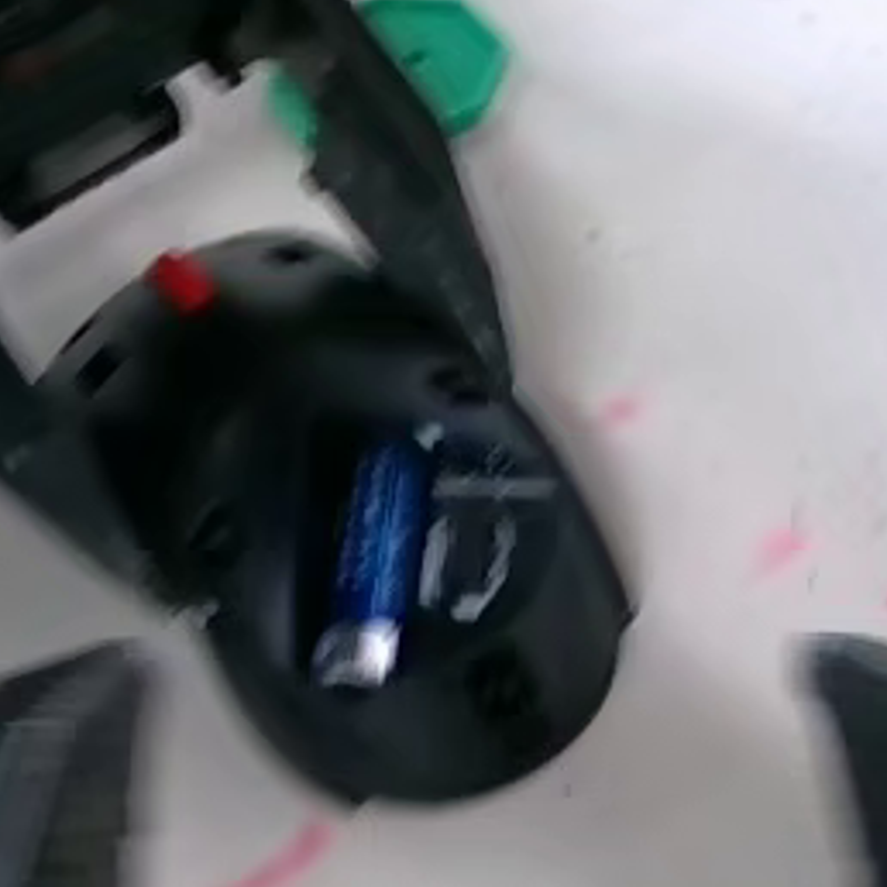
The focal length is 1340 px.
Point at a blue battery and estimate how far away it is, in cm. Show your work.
Pixel: (386, 517)
Edge pixels: (350, 684), (402, 442)
Size in the image = sqrt((402 - 350)^2 + (684 - 442)^2) = 248 px
Actual size: about 3.4 cm
Depth = focal length * actual size / size in the image = 1340 * 3.4 / 248 = 18.4 cm
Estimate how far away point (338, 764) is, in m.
0.179
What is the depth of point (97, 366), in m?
0.208
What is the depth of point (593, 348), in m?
0.217
